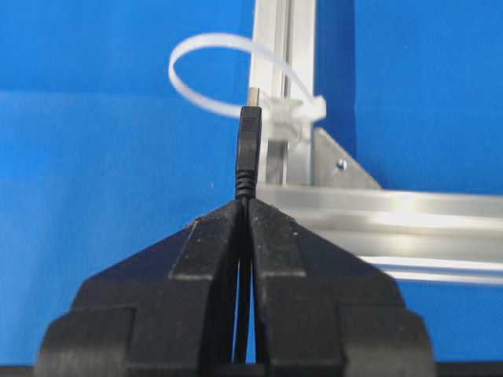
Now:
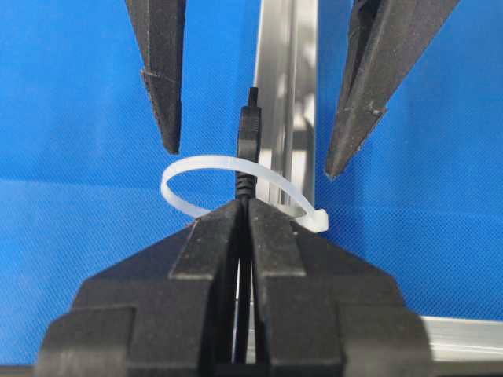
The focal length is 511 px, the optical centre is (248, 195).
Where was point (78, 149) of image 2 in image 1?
[92, 64]
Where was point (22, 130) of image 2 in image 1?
[39, 49]
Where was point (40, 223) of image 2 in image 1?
[61, 131]
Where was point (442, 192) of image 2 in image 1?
[438, 90]
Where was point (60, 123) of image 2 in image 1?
[74, 41]
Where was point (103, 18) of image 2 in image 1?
out of view
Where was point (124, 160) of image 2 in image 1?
[136, 72]
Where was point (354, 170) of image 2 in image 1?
[354, 73]
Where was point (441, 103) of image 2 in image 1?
[438, 7]
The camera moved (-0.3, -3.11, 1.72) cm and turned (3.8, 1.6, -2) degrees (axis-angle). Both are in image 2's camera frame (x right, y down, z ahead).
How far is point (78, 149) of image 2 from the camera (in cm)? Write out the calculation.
In image 1: (92, 64)
Lens distortion: small
With the camera's turn undone = (92, 64) rotated by (-3.8, -1.6, 2) degrees = (83, 93)
Parallax in y = 93 - 149 = -56 px
Pixels from centre = 93 - 195 = -102 px
Depth = (focal length * move down - pixels from centre * move ahead) / parallax = (511 * (-3.11) - (-102) * 1.72) / (-56) = (-1589.21 - (-175.44)) / (-56) = -1413.77 / (-56) = 25.2 cm
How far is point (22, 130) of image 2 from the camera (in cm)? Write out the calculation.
In image 1: (39, 49)
Lens distortion: small
With the camera's turn undone = (39, 49) rotated by (-3.8, -1.6, 2) degrees = (31, 76)
Parallax in y = 76 - 130 = -54 px
Pixels from centre = 76 - 195 = -119 px
Depth = (focal length * move down - pixels from centre * move ahead) / parallax = (511 * (-3.11) - (-119) * 1.72) / (-54) = (-1589.21 - (-204.68)) / (-54) = -1384.53 / (-54) = 25.6 cm
